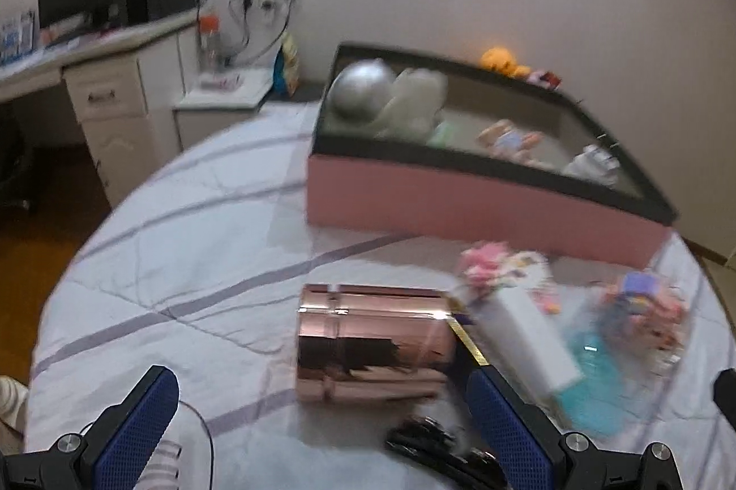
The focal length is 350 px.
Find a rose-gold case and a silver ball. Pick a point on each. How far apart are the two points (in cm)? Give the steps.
Rose-gold case: at (369, 343), depth ≈ 10.5 cm
Silver ball: at (360, 90), depth ≈ 17.3 cm
Gap across the image ≈ 12.0 cm
Depth gap = 17.3 - 10.5 = 6.8 cm
Distance = √(gap across the image² + depth gap²) = √(12.0² + 6.8²) = 13.8 cm
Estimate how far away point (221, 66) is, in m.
1.121
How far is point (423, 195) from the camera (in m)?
0.174
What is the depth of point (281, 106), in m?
1.011
